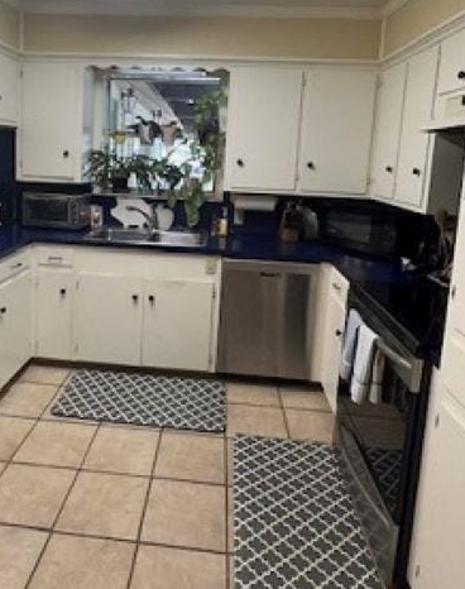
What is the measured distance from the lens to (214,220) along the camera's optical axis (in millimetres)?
3561

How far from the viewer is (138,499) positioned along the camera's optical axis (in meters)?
2.28

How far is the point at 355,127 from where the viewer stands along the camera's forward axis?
3.26m

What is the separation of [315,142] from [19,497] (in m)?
2.64

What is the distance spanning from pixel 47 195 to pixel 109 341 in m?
1.09

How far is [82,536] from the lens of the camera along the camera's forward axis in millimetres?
2043

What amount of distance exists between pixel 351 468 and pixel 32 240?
2.18m

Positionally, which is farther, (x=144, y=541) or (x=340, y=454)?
(x=340, y=454)

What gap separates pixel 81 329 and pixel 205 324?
2.69 feet

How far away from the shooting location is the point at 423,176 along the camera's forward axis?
2.47 metres

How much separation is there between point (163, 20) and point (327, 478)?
9.49 ft

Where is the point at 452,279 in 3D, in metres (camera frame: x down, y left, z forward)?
(-0.06, -0.65, 1.57)

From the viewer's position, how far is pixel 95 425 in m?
2.77

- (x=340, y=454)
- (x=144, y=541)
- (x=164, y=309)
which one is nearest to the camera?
(x=144, y=541)

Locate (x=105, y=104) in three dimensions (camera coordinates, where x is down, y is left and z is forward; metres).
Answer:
(-1.46, 0.97, 3.53)

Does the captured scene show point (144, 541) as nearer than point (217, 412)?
Yes

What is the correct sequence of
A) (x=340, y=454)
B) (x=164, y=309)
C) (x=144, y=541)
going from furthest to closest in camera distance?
1. (x=164, y=309)
2. (x=340, y=454)
3. (x=144, y=541)

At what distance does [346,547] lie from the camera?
217cm

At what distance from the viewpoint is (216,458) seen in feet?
8.61

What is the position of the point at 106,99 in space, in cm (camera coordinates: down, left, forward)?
(-150, 96, 352)

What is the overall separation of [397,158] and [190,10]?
1.67 meters

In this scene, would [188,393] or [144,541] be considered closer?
[144,541]

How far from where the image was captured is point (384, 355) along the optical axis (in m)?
2.03
